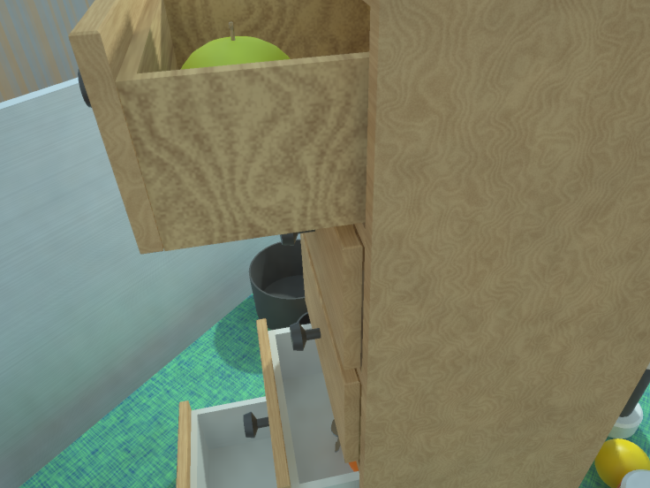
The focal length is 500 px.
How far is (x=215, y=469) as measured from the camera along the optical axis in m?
0.698

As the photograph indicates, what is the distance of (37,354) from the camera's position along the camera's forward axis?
722mm

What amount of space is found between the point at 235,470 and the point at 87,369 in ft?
0.997

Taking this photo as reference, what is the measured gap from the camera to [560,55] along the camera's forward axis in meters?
0.220

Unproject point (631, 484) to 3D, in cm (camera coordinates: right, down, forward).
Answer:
(35.3, 27.8, 57.3)

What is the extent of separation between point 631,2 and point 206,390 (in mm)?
778

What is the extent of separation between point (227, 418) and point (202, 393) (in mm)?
150

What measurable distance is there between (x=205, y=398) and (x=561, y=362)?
0.601 m

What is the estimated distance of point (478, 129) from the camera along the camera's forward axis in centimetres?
23.4

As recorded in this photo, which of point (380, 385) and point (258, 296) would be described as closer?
point (380, 385)

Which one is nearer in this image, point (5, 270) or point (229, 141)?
point (229, 141)

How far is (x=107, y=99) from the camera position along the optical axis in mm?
211

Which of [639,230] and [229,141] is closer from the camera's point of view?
[229,141]

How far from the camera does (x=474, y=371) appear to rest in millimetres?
355

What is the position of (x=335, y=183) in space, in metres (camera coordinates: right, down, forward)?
(0.005, -0.032, 0.262)

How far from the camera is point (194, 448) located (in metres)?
0.629

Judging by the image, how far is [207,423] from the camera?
2.239 ft
